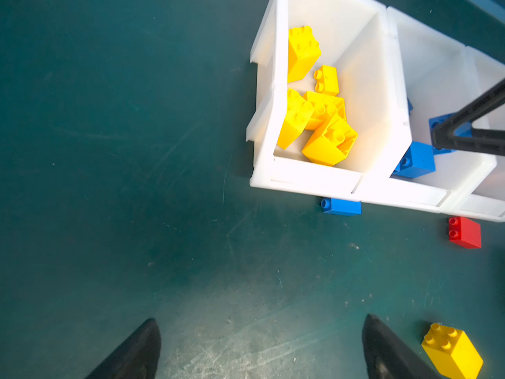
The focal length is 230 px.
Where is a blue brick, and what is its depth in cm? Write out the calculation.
Pixel: (337, 206)
Edge pixels: (320, 204), (361, 209)
Size in pixels = √((361 − 320)² + (209 − 204)²) = 41 px
Actual size ≈ 4.5 cm
Depth = focal length × actual size ÷ size in pixels = 230 × 4.5 ÷ 41 = 25.2 cm
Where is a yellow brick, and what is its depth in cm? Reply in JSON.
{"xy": [303, 46], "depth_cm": 23.0}
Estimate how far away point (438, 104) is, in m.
0.283
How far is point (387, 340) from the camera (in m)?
0.076
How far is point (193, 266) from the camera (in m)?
0.193
